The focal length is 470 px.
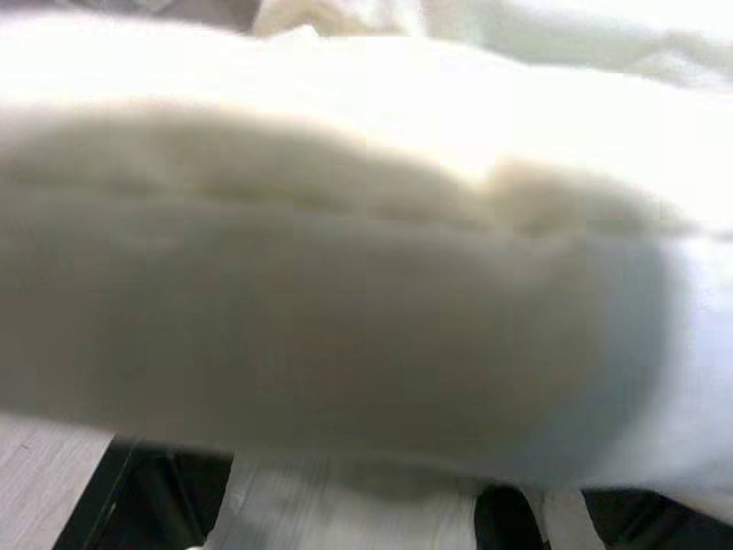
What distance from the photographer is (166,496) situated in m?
0.079

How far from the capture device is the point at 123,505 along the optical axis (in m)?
0.074

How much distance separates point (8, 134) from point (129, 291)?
3.8 centimetres

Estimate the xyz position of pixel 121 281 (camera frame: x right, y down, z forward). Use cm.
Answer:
(-3.6, 0.1, 6.6)

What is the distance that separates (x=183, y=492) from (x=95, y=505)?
0.018 metres

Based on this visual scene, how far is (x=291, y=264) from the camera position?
0.211ft

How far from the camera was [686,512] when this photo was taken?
0.228ft

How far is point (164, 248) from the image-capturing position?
67 mm

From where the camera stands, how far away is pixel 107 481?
0.068 meters

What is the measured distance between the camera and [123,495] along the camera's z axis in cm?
7.1

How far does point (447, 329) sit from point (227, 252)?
0.107ft

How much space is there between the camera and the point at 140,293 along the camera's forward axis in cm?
6.6

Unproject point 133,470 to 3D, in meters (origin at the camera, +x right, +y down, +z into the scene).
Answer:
(-0.035, 0.030, 0.068)

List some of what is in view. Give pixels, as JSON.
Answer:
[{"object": "blanket", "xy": [344, 287]}]
